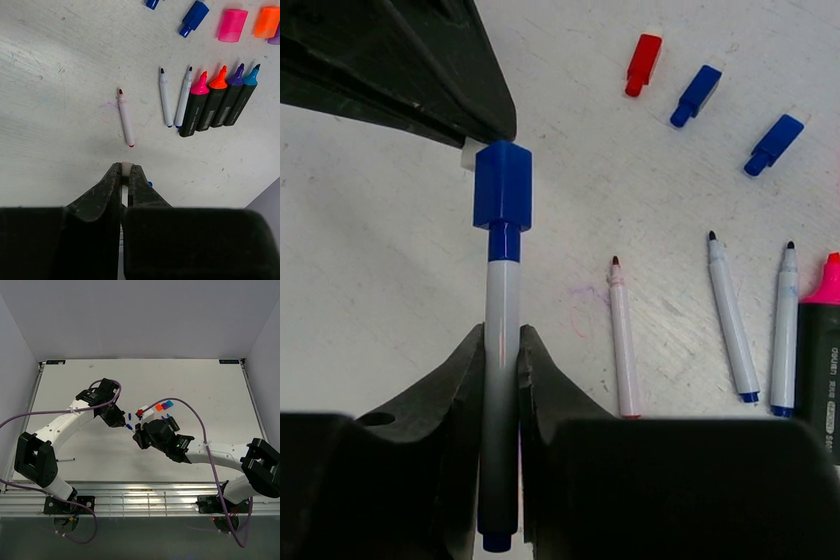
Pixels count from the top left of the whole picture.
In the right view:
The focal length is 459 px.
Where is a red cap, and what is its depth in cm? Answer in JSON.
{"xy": [643, 63], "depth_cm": 25.7}
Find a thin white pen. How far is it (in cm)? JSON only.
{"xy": [499, 315], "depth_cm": 11.8}
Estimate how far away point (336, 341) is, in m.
0.277
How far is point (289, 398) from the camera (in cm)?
27.7
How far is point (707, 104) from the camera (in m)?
0.257
